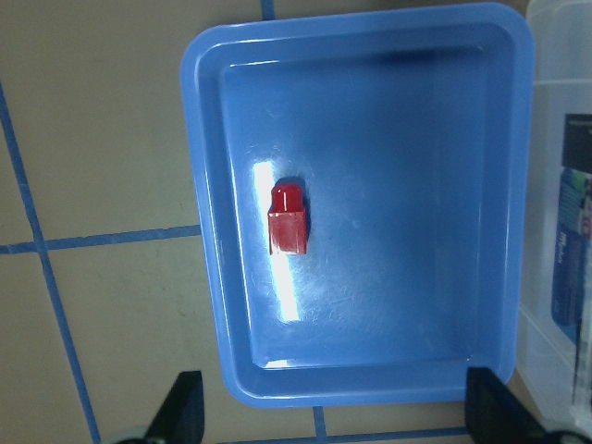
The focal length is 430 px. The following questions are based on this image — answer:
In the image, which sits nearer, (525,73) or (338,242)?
(525,73)

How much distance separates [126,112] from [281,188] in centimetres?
15.3

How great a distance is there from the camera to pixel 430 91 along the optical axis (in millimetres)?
345

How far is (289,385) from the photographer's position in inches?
16.26

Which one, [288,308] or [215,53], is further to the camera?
[288,308]

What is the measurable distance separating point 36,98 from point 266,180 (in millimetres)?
212

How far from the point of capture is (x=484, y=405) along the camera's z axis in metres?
0.131

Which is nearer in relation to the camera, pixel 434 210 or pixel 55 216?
pixel 434 210

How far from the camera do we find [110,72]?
36.2 centimetres

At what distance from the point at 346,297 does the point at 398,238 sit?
0.249ft

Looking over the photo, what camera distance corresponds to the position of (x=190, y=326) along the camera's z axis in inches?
16.75

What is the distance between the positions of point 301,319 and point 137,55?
277mm

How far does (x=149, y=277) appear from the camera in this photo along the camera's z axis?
0.413m

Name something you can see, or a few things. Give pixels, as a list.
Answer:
- blue-and-white sticker [569, 243]

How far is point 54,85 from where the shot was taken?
0.367 m

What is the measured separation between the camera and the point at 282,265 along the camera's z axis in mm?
398

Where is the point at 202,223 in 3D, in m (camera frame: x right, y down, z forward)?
(-0.083, 0.002, 0.362)

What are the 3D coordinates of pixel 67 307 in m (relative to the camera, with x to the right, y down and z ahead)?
(-0.231, 0.086, 0.425)
